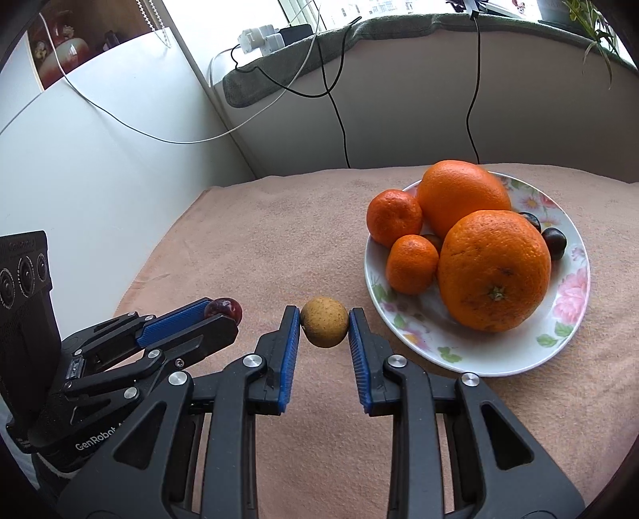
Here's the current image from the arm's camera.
Quick one: depth of the spot at pixel x=437, y=60?
[A] 3.1 cm
[B] 12.5 cm
[C] 6.2 cm
[D] 25.3 cm
D
Under 30 cm from the camera, the spot at pixel x=428, y=171?
[A] Yes
[B] No
A
What's farther from the viewpoint: the spot at pixel x=464, y=333 or the spot at pixel x=390, y=90?
[A] the spot at pixel x=390, y=90
[B] the spot at pixel x=464, y=333
A
Could you estimate how far the spot at pixel x=494, y=139 is from the camera?
[A] 30.6 cm
[B] 67.3 cm
[C] 148.1 cm
A
Range to the spot at pixel x=361, y=193?
[A] 18.1 cm
[B] 7.7 cm
[C] 27.6 cm
[D] 11.8 cm
C
Determine whether the spot at pixel x=328, y=309 is positioned at a distance of less than 20 cm from the camera.
[A] No
[B] Yes
B
